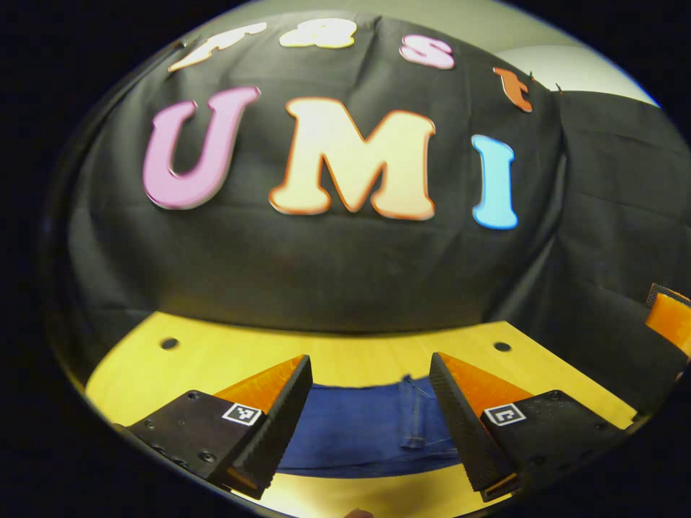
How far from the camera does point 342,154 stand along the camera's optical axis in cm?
41.9

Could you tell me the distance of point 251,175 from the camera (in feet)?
1.314

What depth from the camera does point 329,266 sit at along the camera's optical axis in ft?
1.604

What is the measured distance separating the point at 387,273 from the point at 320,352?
25.8 cm

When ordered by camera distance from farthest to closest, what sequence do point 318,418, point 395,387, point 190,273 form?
point 190,273 > point 395,387 > point 318,418

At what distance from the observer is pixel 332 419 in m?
0.290

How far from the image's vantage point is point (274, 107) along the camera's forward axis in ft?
1.167

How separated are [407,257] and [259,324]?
406 mm

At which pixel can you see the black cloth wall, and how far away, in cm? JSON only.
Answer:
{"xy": [345, 274], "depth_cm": 50.1}

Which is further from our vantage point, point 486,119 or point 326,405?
point 486,119

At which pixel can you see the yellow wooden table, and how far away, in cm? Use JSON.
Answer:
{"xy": [361, 355], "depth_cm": 48.4}

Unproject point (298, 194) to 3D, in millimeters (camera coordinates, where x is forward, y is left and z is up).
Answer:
(430, 95, 142)

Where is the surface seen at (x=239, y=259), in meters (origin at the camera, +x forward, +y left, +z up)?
(0.457, 0.228, 0.000)

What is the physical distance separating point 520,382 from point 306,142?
2.439 ft

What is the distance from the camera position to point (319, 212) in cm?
44.9

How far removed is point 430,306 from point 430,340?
105 millimetres

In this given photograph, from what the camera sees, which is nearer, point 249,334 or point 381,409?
point 381,409

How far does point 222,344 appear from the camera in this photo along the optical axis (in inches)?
18.37

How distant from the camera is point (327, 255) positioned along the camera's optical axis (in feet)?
1.575
